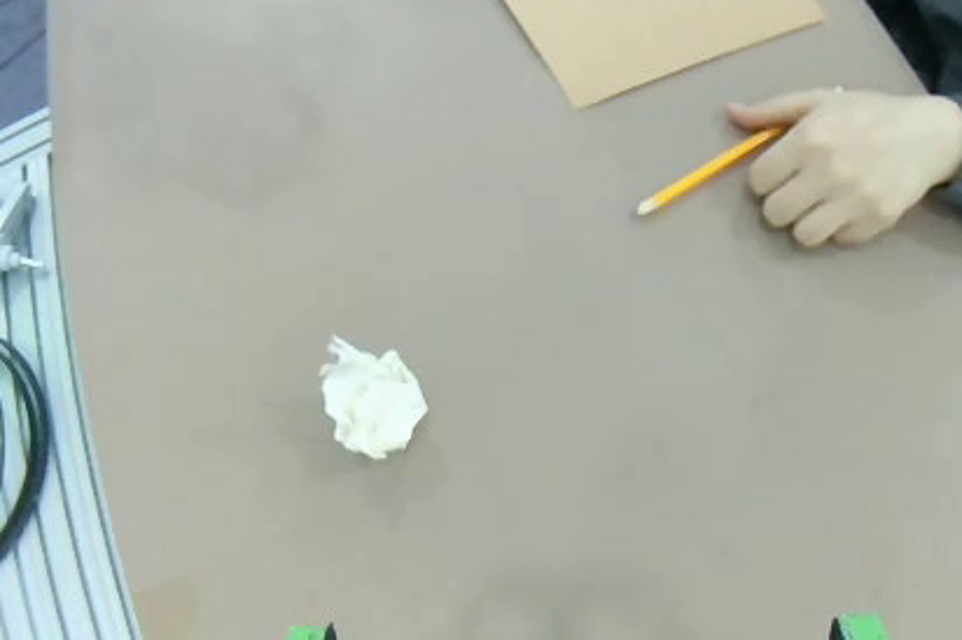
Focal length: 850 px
Question: How wide is the paper seen at (372, 393) from the gripper's point of view? Use a full sentence.
Answer: Measured across, the paper seen at (372, 393) comes to 54 mm.

Question: How far into the scene is the paper seen at (372, 393), counting from the camera? Use a full sentence.
Answer: The distance between the lens and the paper seen at (372, 393) is 431 mm.

